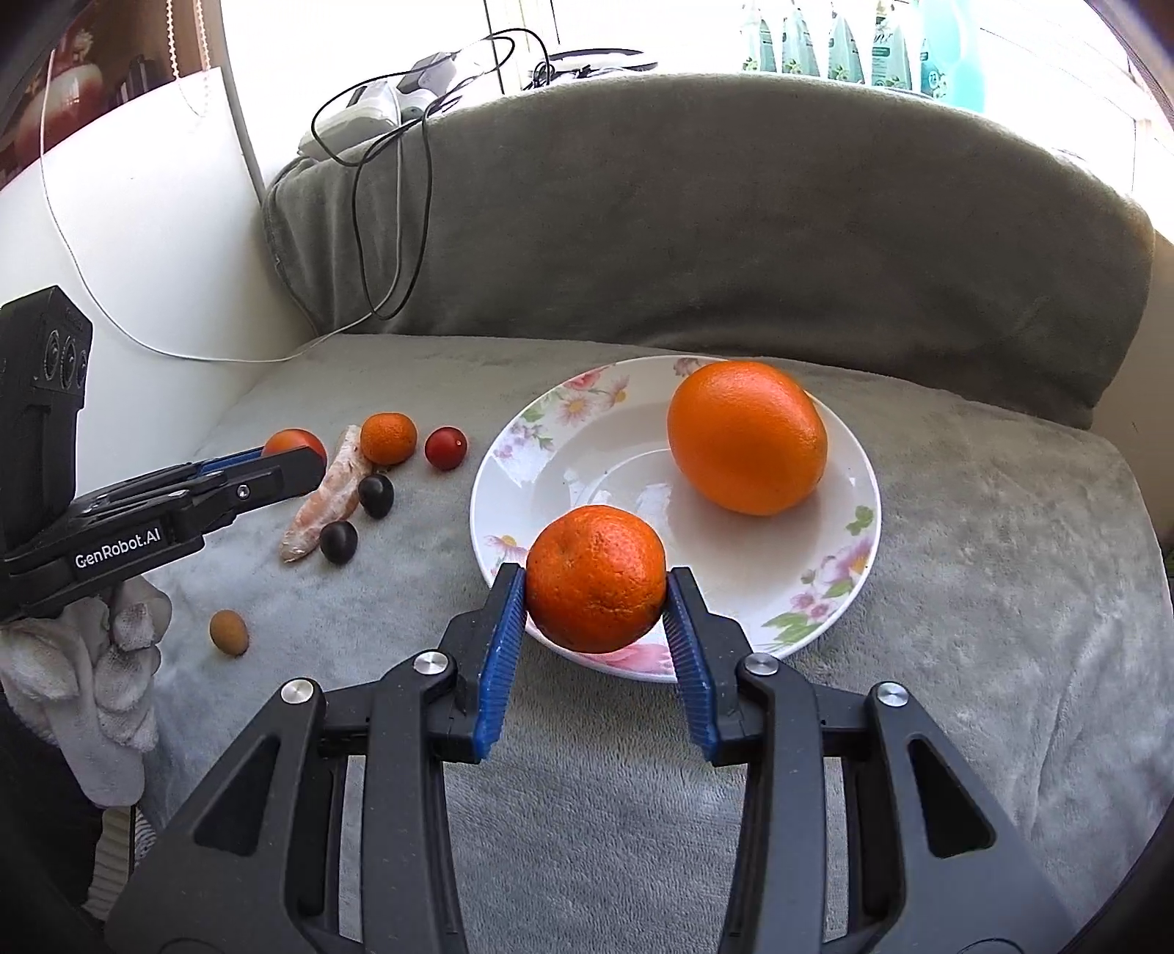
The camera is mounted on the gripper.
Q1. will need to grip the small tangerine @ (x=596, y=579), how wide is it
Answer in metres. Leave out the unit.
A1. 0.035

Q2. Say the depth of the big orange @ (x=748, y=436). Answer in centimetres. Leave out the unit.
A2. 16.8

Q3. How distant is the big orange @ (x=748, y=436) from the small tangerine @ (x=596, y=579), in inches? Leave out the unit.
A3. 3.7

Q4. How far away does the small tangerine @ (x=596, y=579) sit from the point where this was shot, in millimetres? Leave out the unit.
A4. 106

